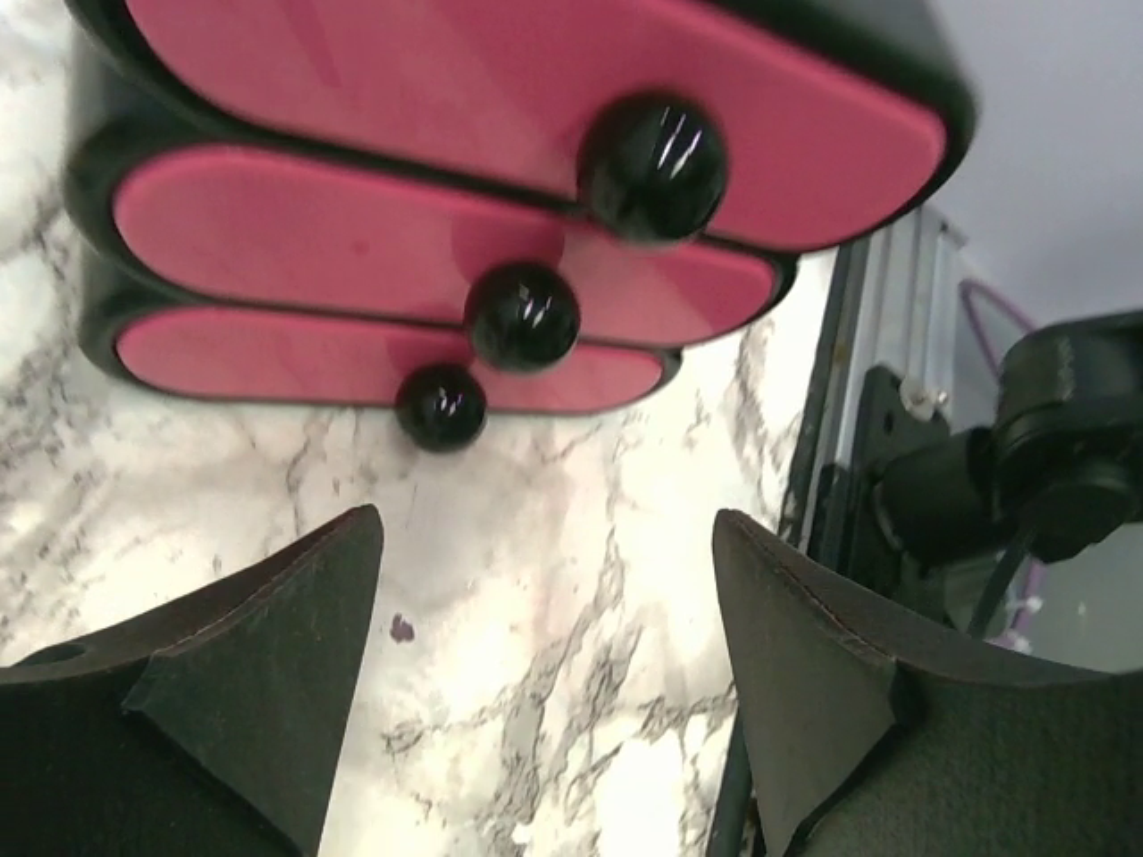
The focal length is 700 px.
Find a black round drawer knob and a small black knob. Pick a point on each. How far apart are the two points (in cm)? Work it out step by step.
Black round drawer knob: at (652, 159), depth ≈ 12.8 cm
Small black knob: at (522, 313), depth ≈ 17.3 cm
Gap in the image plane ≈ 3.4 cm
Depth gap = 17.3 − 12.8 = 4.5 cm
Straight-line distance = √(gap in the image plane² + depth gap²) = √(3.4² + 4.5²) = 5.6 cm
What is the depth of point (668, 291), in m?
0.209
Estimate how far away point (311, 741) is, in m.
0.111
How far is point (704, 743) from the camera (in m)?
0.275
